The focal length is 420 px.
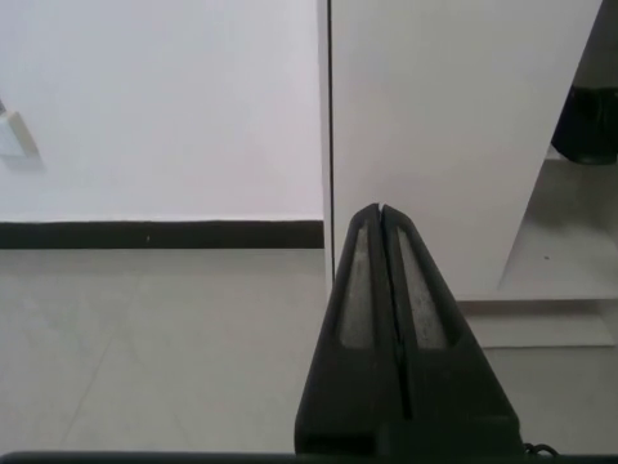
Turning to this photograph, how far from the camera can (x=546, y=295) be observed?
25.84 inches

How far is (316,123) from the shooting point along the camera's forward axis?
77.0 cm

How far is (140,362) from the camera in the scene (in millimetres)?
766

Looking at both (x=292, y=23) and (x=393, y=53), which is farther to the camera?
(x=292, y=23)

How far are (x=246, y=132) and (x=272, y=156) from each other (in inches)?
2.62

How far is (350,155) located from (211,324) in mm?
478

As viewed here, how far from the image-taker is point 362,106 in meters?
0.46

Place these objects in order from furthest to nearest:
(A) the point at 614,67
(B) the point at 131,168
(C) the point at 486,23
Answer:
(B) the point at 131,168 → (A) the point at 614,67 → (C) the point at 486,23

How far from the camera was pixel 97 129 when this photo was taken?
0.81 meters

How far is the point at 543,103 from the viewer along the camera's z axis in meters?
0.45

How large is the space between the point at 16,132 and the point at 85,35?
0.23m

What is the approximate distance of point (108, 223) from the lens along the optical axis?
923mm

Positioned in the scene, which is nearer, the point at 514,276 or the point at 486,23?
the point at 486,23

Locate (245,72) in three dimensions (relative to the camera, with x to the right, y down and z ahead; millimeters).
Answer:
(-109, -273, 729)

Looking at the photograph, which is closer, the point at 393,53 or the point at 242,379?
the point at 393,53

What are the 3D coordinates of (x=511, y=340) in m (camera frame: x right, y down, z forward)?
(0.381, 0.205, 0.750)

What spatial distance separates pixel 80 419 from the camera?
2.286ft

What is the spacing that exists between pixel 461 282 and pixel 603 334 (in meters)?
0.37

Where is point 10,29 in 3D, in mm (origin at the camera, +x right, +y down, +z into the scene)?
(-480, -328, 713)

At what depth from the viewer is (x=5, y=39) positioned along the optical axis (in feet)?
2.37

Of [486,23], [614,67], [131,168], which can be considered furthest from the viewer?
[131,168]

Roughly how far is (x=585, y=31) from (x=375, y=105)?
0.22m

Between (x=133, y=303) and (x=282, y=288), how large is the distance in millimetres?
296
